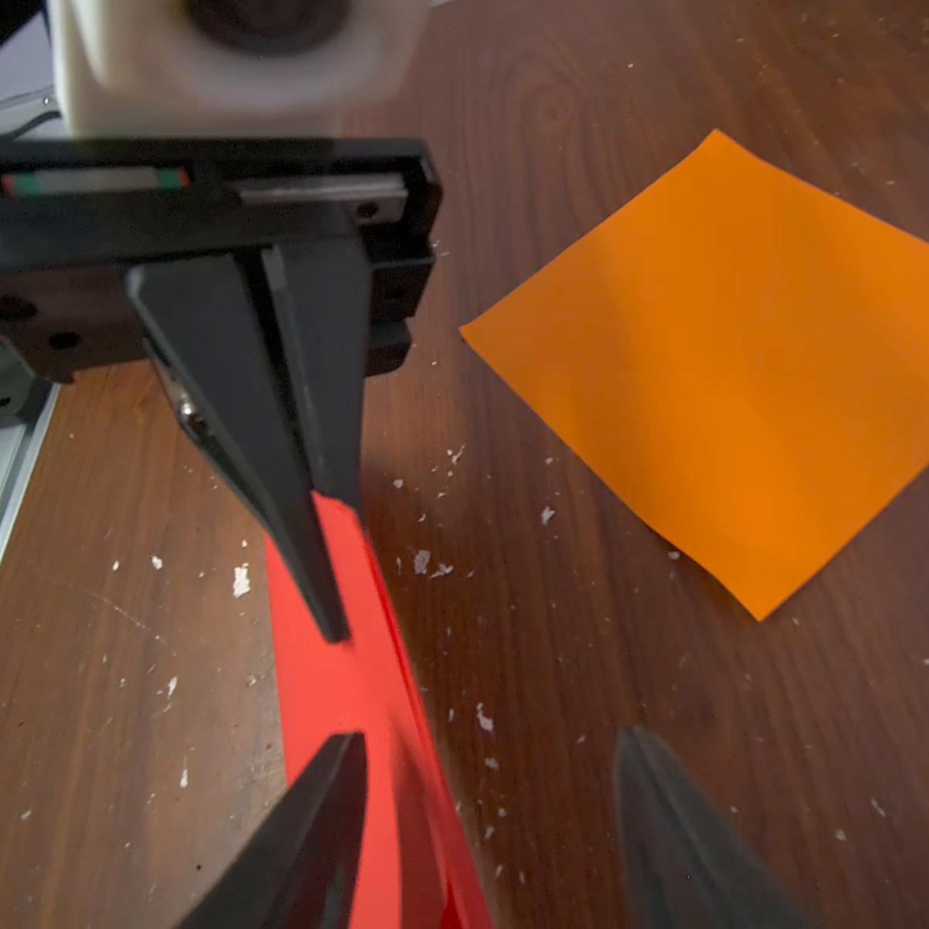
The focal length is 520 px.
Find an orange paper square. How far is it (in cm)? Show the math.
Pixel: (763, 362)
Edge pixels: (640, 194), (914, 477)
Apparent span = sqrt((914 - 640)^2 + (477 - 194)^2) = 394 px
True span: about 19.6 cm
Depth = focal length * true span / apparent span = 520 * 19.6 / 394 = 25.9 cm
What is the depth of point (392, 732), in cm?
10.4
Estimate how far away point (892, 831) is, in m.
0.159
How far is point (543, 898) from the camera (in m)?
0.169
